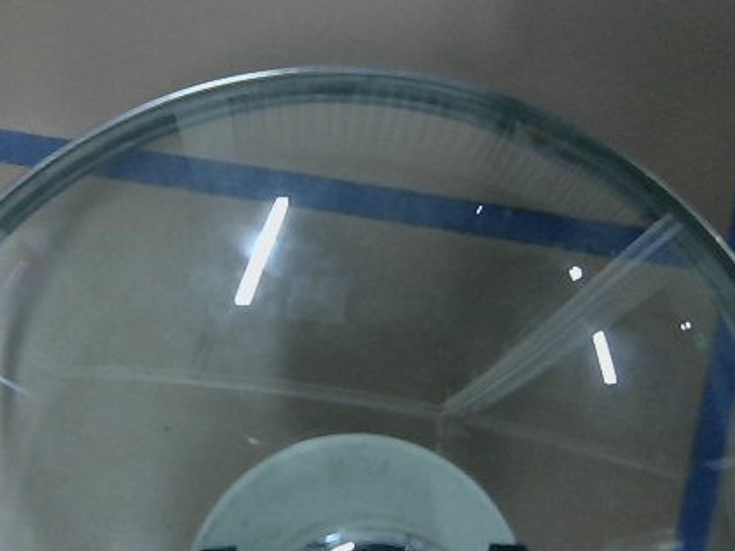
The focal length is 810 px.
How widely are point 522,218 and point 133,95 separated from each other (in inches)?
4.89

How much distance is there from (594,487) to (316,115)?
0.457 ft

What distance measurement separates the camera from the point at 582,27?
0.252m

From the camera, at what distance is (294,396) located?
244 millimetres

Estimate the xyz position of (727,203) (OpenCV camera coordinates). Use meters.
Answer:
(0.108, -0.022, 0.255)

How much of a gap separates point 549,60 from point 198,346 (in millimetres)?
137

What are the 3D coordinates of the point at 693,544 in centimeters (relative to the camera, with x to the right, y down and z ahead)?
(9.9, 8.2, 25.2)

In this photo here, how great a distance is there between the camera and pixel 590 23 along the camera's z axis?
25.2 centimetres

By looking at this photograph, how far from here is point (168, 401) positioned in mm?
243

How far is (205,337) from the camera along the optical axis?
24.3cm

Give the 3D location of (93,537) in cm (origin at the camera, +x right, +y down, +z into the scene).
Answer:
(-8.4, 8.1, 24.0)

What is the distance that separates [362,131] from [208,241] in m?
0.056

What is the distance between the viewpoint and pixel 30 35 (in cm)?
24.3

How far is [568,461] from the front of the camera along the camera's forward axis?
0.250 meters

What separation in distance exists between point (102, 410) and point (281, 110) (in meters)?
0.106

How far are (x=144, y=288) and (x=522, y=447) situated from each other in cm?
12.5

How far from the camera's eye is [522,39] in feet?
0.828

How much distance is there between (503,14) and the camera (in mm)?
251

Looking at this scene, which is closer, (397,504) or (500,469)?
(397,504)

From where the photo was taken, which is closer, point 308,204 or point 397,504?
point 397,504
